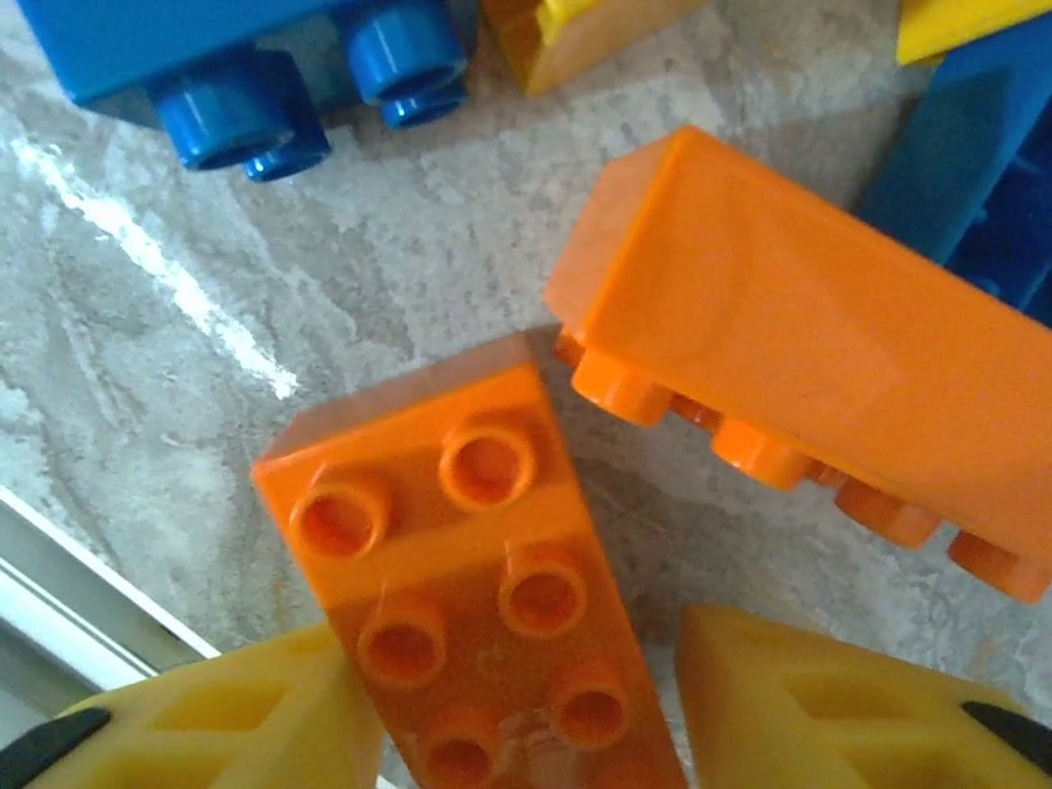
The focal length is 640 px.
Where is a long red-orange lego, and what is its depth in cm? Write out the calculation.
Position in the image: (720, 296)
Opposite edges: (774, 483), (893, 243)
Size in pixels = sqrt((893 - 774)**2 + (483 - 243)**2) = 268 px
Actual size ~ 2.3 cm
Distance = focal length * actual size / size in pixels = 640 * 2.3 / 268 = 5.5 cm
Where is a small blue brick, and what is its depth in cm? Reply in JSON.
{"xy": [962, 188], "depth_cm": 6.6}
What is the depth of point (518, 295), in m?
0.082
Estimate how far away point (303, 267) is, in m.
0.079
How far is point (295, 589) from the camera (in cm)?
9.0
